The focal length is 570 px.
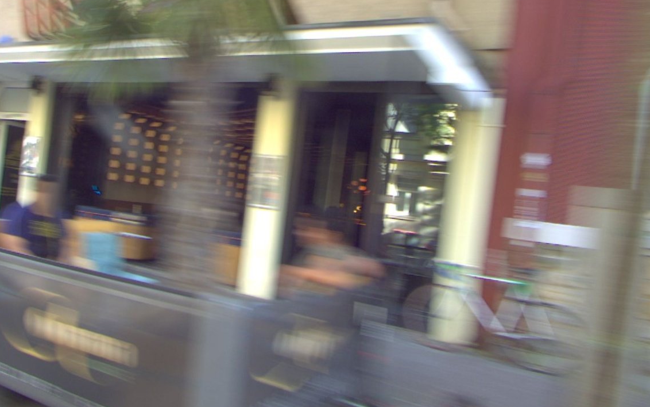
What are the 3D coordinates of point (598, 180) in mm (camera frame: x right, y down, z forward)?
(2726, -223, 6158)

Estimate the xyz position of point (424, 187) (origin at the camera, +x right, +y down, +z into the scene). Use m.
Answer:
(4.50, -0.72, 27.33)

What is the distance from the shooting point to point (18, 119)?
10154 mm

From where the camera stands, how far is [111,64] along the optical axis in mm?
3290

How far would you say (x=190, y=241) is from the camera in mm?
2808

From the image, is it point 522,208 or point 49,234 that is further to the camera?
point 522,208

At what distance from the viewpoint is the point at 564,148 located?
6.29 meters

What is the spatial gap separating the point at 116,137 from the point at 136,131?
55cm

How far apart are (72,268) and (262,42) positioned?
8.25ft

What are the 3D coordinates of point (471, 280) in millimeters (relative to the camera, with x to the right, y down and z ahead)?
(1559, 806, 6448)

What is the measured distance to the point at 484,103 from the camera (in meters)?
6.53

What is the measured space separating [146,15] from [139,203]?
32.9 ft

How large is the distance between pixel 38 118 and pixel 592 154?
28.6 ft

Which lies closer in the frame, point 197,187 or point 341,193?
point 197,187

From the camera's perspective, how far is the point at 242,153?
15447mm

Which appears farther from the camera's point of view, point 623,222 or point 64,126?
point 64,126

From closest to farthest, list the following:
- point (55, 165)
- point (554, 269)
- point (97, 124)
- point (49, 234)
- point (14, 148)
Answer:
1. point (49, 234)
2. point (554, 269)
3. point (55, 165)
4. point (14, 148)
5. point (97, 124)

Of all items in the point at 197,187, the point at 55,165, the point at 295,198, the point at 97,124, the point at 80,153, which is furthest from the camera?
the point at 80,153

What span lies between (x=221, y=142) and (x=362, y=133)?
23.9 ft

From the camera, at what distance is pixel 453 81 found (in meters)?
5.59

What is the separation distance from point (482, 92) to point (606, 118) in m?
1.21

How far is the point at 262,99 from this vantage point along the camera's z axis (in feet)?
25.9

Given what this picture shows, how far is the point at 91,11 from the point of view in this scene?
9.38 feet
